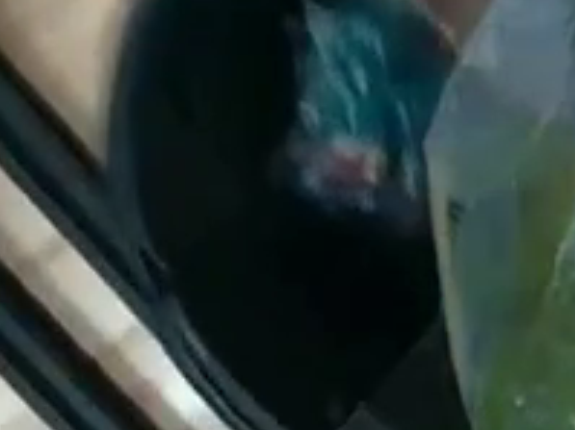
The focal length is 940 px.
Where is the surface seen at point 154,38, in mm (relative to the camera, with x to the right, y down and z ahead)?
(-28, -38, 207)

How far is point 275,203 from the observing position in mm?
297

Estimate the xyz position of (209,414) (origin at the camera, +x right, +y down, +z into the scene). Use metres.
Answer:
(-0.028, 0.076, 0.371)

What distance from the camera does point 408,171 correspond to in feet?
1.020

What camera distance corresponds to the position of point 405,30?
0.300m

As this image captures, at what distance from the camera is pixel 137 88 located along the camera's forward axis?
0.210 meters

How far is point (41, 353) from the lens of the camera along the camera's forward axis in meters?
0.357

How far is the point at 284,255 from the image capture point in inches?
11.23

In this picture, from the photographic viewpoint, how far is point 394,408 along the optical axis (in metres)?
0.075

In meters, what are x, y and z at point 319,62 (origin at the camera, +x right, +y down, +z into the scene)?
(0.011, -0.049, 0.300)

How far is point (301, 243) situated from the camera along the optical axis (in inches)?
11.78

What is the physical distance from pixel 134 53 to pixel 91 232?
0.148 m

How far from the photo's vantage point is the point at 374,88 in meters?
0.304

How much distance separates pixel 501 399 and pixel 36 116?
0.929 feet
